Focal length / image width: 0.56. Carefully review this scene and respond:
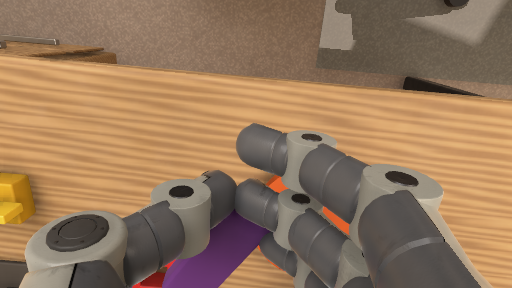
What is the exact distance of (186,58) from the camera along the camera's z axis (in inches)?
41.08

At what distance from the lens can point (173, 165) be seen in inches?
14.79

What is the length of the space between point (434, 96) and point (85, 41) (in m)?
1.112

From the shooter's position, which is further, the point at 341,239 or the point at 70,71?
the point at 70,71

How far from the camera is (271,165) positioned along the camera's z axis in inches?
4.95

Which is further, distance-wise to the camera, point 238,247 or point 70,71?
point 70,71

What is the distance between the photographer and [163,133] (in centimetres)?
36.0

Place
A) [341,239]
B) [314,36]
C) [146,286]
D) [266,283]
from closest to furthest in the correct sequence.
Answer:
[341,239] < [146,286] < [266,283] < [314,36]

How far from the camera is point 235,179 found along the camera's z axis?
1.249 feet

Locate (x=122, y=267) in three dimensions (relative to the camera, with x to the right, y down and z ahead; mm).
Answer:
(-45, 42, 98)

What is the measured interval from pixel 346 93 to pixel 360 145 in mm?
69

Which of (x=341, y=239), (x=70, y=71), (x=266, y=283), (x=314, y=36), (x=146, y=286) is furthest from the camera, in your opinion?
(x=314, y=36)

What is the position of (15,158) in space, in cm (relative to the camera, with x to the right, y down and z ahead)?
(-31.3, 1.9, 37.7)

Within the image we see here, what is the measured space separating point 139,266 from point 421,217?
0.090 metres

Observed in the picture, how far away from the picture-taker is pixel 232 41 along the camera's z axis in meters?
1.019

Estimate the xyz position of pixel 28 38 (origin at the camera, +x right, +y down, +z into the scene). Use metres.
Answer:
(-0.659, -0.306, 0.840)

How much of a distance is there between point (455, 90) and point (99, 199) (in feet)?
2.866

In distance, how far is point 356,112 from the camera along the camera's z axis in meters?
0.345

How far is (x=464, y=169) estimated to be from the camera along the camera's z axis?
1.207ft

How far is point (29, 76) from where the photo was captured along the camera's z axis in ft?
1.112

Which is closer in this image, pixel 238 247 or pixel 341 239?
pixel 341 239

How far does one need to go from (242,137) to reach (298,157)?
0.029 metres

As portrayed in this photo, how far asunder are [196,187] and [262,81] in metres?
0.229
